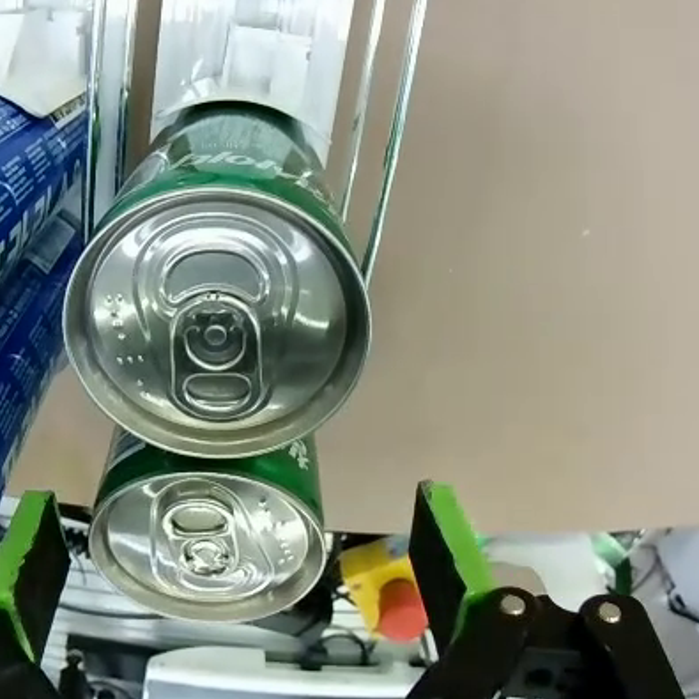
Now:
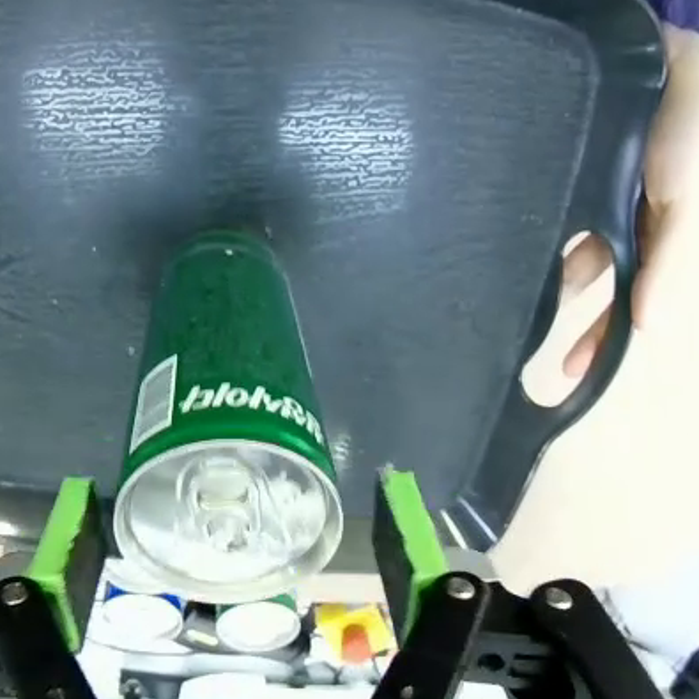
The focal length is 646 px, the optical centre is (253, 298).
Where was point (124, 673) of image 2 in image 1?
[72, 640]
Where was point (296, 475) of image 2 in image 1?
moved
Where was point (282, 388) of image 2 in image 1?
moved
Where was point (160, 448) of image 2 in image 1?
moved
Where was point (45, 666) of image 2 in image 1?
on the gripper
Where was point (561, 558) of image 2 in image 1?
out of view
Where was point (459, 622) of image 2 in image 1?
on the gripper
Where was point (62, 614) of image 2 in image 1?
on the gripper
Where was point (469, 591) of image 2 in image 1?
on the gripper
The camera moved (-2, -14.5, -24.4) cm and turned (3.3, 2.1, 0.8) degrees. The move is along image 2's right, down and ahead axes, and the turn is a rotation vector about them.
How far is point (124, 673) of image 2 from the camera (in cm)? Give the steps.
Match in image 1: (72, 640)
Lens distortion: too large to triangulate
Estimated depth ≈ 82.5 cm
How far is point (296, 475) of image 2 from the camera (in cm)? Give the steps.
Match in image 1: it moved, so can't triangulate
Estimated depth ≈ 12.0 cm
